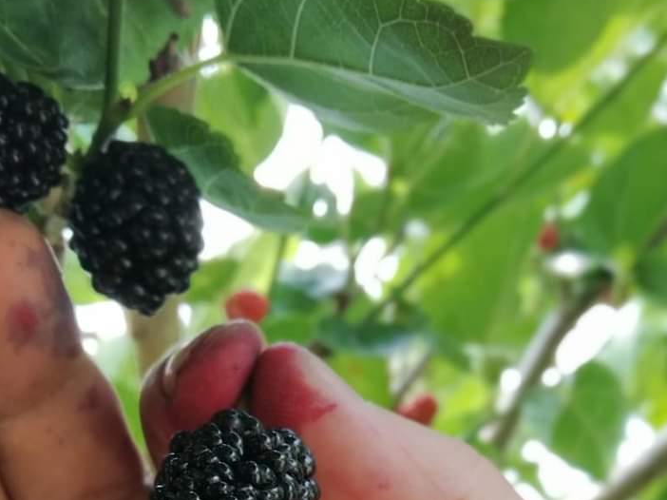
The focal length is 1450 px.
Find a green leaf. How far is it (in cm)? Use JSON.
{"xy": [222, 171], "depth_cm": 20.7}
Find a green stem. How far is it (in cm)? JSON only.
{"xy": [557, 144], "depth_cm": 28.7}
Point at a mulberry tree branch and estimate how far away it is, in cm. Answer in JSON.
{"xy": [633, 477], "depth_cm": 36.4}
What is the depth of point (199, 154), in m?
0.206
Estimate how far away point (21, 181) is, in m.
0.192
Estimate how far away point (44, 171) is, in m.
0.193
